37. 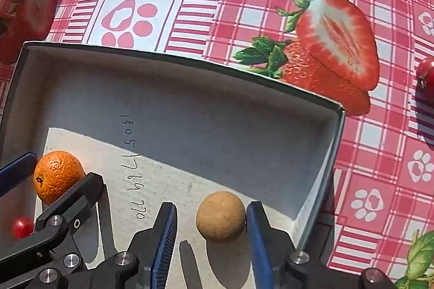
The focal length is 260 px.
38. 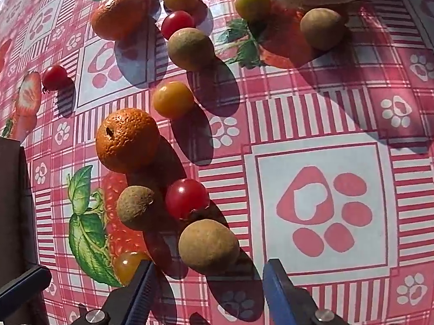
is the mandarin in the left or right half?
left
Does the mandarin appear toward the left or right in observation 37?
left
